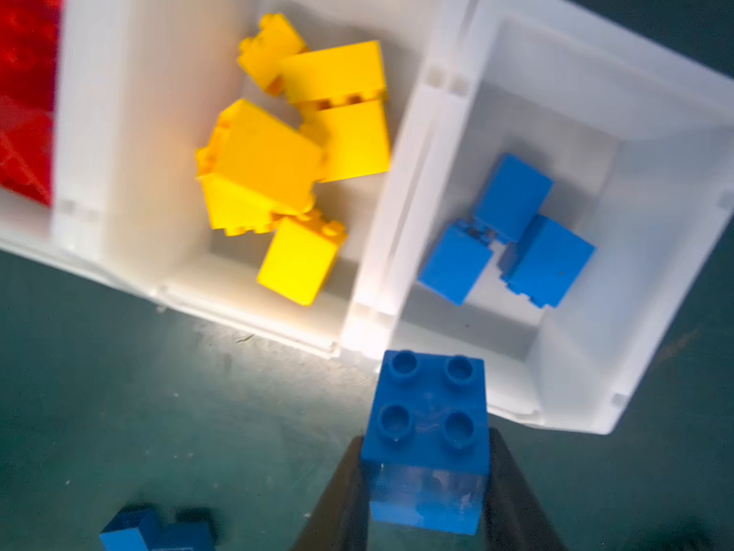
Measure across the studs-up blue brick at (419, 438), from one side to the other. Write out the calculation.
Real span ~ 3.1 cm
Opposite edges: (366, 430), (489, 449)
Apparent span = sqrt((489 - 366)**2 + (449 - 430)**2) = 124 px
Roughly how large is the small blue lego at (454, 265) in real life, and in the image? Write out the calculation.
Real span ~ 4.2 cm
Opposite edges: (438, 293), (475, 231)
Apparent span = sqrt((475 - 438)**2 + (293 - 231)**2) = 72 px
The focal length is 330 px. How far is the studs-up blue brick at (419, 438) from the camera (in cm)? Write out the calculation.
Depth = focal length * real span / apparent span = 330 * 3.1 / 124 = 8.2 cm
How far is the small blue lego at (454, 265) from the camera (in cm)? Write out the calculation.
Depth = focal length * real span / apparent span = 330 * 4.2 / 72 = 19.2 cm
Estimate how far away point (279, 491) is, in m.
0.26
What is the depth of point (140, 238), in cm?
14.7
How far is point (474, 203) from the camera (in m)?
0.20
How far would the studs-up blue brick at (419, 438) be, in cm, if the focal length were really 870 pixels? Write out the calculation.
Depth = focal length * real span / apparent span = 870 * 3.1 / 124 = 21.8 cm
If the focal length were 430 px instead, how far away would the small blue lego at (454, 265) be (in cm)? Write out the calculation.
Depth = focal length * real span / apparent span = 430 * 4.2 / 72 = 25.1 cm
